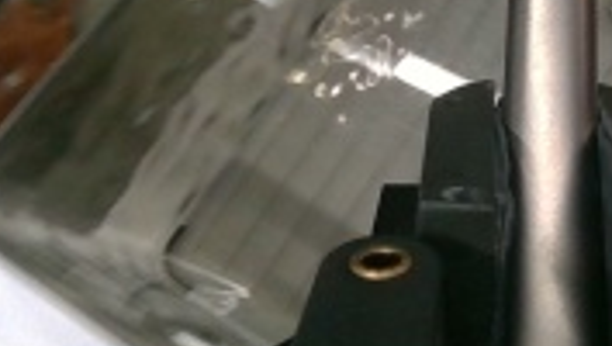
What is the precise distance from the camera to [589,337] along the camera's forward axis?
8.1cm

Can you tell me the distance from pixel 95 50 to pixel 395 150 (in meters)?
0.080

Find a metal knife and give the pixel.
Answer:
(558, 19)

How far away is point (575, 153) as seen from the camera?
0.091m

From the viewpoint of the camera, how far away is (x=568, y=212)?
0.286 feet

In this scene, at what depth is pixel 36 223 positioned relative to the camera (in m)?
0.207

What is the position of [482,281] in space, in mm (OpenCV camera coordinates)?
(18, 11, 76)

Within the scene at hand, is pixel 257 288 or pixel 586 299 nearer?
pixel 586 299

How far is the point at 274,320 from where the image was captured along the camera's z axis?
20.4 cm

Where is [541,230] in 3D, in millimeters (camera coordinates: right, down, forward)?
(28, 7, 87)

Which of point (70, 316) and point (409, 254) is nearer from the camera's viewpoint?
point (409, 254)

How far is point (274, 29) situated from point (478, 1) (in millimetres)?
58

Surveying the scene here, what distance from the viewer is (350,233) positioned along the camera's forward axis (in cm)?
20.4

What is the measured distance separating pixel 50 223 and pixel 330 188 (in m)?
0.071

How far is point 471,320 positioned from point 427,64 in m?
0.141

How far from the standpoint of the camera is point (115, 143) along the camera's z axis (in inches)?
7.93

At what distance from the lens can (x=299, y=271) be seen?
0.206m
